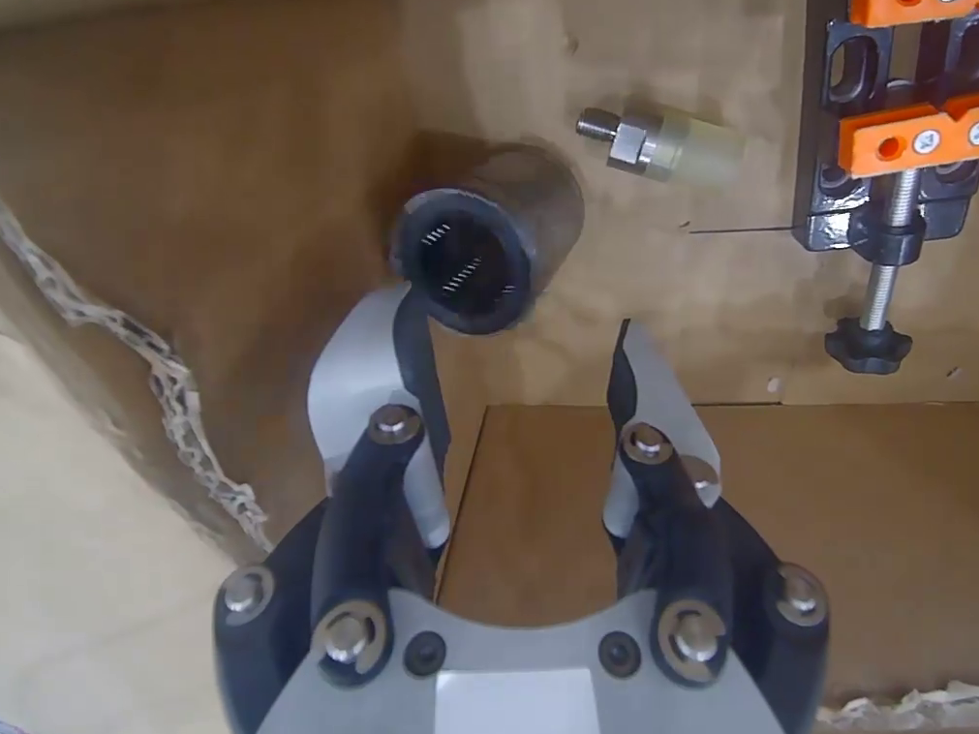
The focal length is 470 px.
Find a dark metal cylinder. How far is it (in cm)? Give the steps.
Pixel: (477, 247)
Edge pixels: (463, 182), (531, 305)
Size in pixels = √((531 - 463)² + (305 - 182)²) = 141 px
Real size ≈ 4.2 cm
Distance from the camera = focal length · real size / size in pixels = 470 · 4.2 / 141 = 14.0 cm
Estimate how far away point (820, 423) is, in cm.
25.2
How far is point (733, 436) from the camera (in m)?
0.256
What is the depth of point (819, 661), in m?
0.063
